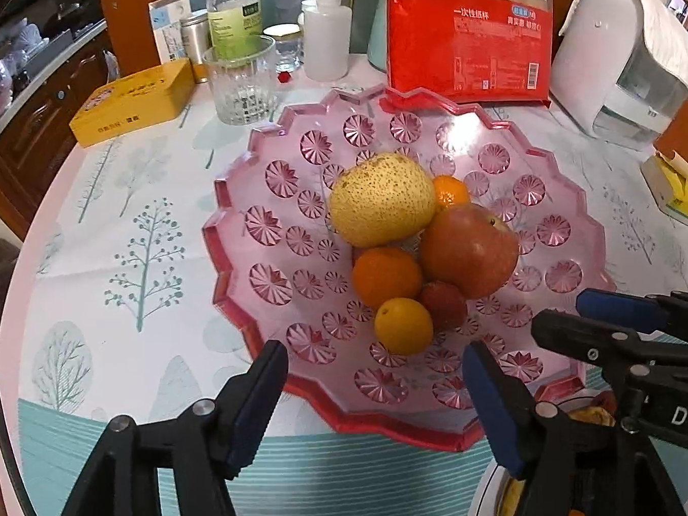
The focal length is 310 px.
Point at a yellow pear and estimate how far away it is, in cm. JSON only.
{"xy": [381, 199], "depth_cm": 18.9}
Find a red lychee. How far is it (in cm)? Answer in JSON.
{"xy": [442, 303], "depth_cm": 18.7}
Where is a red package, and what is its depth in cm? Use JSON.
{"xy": [468, 49], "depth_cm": 28.6}
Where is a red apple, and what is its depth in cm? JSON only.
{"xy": [468, 249], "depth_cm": 18.9}
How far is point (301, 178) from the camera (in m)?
0.23
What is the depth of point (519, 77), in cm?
33.8
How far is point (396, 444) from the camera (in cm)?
17.6
